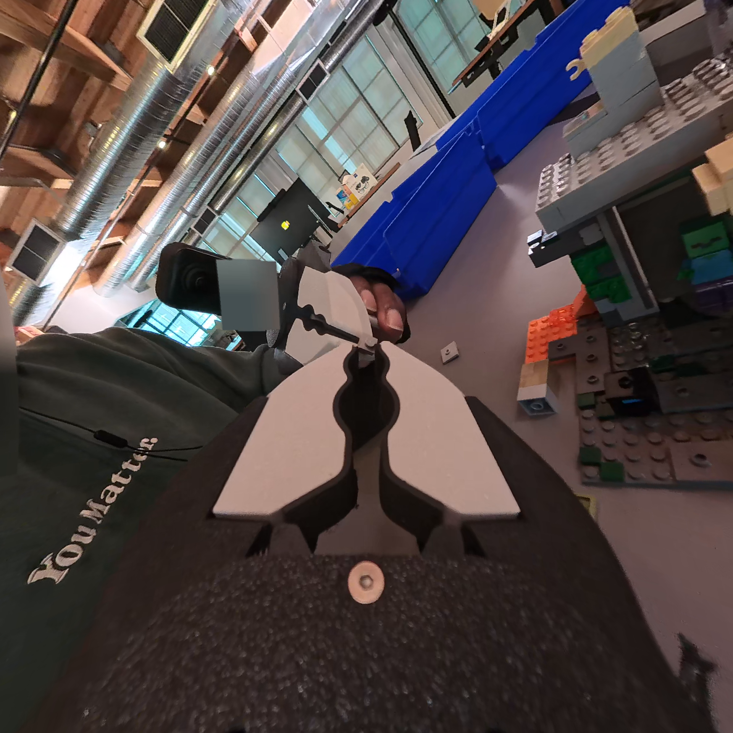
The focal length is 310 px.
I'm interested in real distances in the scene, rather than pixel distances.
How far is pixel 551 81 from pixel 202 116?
5948mm

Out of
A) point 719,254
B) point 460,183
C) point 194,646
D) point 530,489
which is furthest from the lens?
point 460,183

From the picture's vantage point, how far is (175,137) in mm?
4573

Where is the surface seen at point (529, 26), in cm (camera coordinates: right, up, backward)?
(203.6, 423.7, -383.7)

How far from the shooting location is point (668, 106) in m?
0.120

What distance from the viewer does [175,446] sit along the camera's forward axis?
292mm

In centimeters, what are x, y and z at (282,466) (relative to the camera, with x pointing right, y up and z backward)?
(-2.0, -2.4, -7.3)

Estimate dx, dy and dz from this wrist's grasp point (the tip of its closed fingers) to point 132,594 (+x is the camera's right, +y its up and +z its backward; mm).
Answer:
(-39, -47, 93)

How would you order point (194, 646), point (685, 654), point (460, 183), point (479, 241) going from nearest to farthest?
point (194, 646)
point (685, 654)
point (479, 241)
point (460, 183)

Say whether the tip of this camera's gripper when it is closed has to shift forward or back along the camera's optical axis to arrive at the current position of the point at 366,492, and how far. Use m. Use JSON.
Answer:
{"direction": "forward", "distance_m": 0.103}

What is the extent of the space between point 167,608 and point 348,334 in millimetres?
122

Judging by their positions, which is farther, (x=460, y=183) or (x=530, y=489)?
(x=460, y=183)

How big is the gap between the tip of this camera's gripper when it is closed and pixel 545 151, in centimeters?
53.0

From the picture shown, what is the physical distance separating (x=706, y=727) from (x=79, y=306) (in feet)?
20.221

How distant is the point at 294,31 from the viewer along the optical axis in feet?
14.025

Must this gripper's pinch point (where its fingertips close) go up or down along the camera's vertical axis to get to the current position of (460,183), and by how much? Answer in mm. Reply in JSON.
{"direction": "up", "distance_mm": 265}

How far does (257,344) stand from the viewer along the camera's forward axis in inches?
53.25

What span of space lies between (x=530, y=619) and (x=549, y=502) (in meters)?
0.026

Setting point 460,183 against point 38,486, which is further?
point 460,183

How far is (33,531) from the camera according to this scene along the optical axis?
191mm

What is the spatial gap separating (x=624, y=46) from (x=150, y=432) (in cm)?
39.4

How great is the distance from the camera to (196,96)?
4.134m

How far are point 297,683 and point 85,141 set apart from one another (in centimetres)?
522.9

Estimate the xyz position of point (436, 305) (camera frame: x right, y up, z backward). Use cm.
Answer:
(8.7, 7.7, -38.4)

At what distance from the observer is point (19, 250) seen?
3.130 metres

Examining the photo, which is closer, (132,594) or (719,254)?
(132,594)

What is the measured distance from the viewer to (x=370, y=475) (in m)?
0.257
